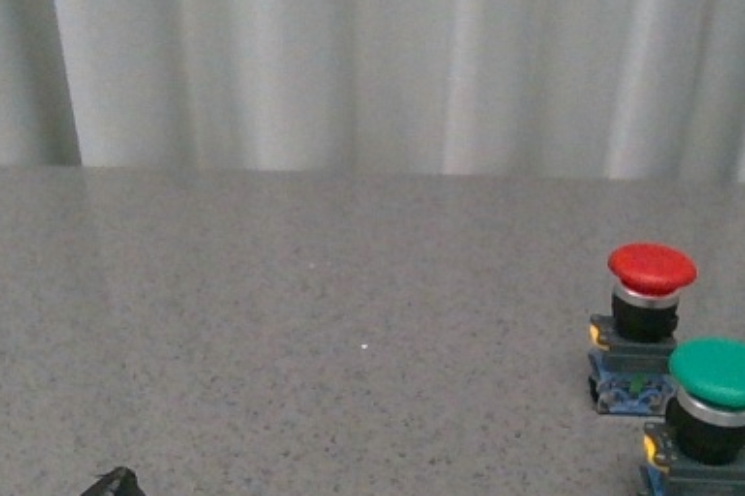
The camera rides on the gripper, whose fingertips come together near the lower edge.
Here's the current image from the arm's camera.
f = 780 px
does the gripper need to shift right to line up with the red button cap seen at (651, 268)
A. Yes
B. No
A
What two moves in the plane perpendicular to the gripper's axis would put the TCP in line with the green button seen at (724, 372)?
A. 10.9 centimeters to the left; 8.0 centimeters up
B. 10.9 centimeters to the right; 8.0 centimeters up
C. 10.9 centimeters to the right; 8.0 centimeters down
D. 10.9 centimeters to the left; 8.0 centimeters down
C
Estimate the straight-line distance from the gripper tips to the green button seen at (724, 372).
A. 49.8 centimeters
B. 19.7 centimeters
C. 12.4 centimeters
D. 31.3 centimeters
B
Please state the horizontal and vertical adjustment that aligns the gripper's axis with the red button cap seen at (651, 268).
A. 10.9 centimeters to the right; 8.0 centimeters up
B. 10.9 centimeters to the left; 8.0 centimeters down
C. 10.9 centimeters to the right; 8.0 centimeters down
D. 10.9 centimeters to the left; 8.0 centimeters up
C
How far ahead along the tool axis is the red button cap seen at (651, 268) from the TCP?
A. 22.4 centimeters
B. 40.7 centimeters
A
